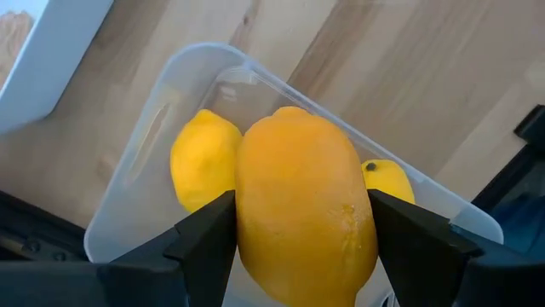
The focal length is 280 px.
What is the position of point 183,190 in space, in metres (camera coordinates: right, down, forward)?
(-0.053, 0.020, 0.161)

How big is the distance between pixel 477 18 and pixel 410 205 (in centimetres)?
17.1

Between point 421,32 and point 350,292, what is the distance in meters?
0.179

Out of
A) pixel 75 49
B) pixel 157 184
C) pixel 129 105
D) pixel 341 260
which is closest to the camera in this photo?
pixel 341 260

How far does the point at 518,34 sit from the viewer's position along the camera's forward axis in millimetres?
187

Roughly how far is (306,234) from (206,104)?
0.145 metres

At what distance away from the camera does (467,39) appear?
0.187m

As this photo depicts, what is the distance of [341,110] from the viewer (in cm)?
20.2

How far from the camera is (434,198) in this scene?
227mm

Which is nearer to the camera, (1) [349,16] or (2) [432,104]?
(1) [349,16]

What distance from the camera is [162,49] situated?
0.186 meters

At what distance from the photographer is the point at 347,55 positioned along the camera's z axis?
0.189 meters

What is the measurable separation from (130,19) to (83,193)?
0.459 feet

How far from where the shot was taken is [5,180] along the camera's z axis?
0.709 ft

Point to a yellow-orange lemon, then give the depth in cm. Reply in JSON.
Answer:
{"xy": [307, 205], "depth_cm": 8.2}

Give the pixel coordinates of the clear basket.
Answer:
(162, 101)

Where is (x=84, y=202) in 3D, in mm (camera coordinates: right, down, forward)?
(-155, 38, 224)

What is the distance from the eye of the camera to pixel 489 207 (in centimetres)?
23.1

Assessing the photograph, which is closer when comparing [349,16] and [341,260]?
[341,260]
